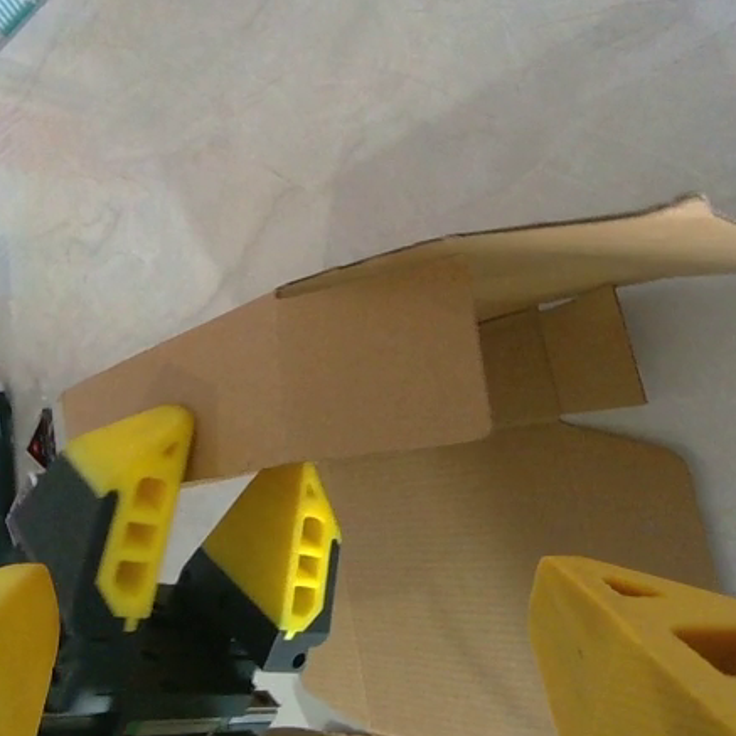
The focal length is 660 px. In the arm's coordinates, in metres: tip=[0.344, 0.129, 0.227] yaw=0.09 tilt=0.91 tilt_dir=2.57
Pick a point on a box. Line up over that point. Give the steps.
Box: at (420, 368)
Going straight down, the gripper lands at: (704, 458)
Offset right in the image ~ -0.027 m
Offset up in the image ~ 0.034 m
Image right, in the arm's axes = (cos(yaw), sin(yaw)) = (cos(0.09), sin(0.09)) = (0.996, 0.090)
Image up, in the arm's axes = (-sin(yaw), cos(yaw)) = (-0.090, 0.996)
Move = offset right * image right + offset up * image up = -0.027 * (0.996, 0.090) + 0.034 * (-0.090, 0.996) = (-0.030, 0.031) m
Goal = tip + move = (0.344, 0.129) + (-0.030, 0.031) = (0.314, 0.160) m
Length of the move = sqrt((-0.030)**2 + 0.031**2) = 0.043 m
Lined up to begin with (within 0.02 m)? 0.043 >= 0.02, so no
